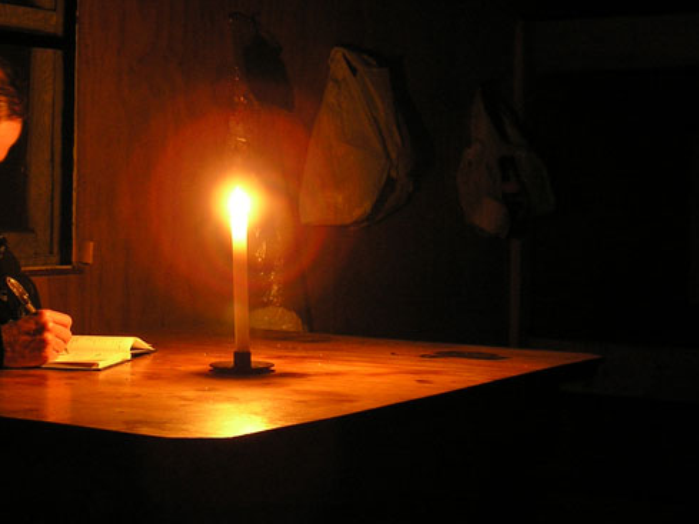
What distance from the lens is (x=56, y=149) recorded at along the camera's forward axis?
11.4ft

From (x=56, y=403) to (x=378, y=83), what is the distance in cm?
277

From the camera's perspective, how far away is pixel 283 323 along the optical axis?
4.17 metres

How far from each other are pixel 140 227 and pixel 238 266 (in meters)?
1.69

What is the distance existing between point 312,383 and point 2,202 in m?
1.53

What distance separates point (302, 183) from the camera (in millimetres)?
4545

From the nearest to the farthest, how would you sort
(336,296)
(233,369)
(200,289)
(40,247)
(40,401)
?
(40,401) < (233,369) < (40,247) < (200,289) < (336,296)

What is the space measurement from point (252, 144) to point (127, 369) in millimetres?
2064

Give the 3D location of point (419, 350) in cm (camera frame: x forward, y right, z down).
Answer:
(282, 15, 20)

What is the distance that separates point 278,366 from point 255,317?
1.63 m

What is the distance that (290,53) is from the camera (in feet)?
14.8

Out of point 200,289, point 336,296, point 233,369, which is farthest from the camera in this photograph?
point 336,296

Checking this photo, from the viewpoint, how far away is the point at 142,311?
3.86 meters

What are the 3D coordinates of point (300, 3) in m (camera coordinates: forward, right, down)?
(4.57, -0.17, -0.93)

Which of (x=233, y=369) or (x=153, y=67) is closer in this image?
(x=233, y=369)

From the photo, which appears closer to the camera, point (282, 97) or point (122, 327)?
point (122, 327)

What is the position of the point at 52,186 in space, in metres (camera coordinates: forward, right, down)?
(3.48, -0.82, -0.21)

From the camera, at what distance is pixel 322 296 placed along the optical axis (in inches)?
191

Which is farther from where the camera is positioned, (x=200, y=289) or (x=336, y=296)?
(x=336, y=296)

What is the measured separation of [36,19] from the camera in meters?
3.40

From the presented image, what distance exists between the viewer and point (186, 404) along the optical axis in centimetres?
187

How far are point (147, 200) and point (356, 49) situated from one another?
1116mm

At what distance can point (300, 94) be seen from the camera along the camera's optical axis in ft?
15.0
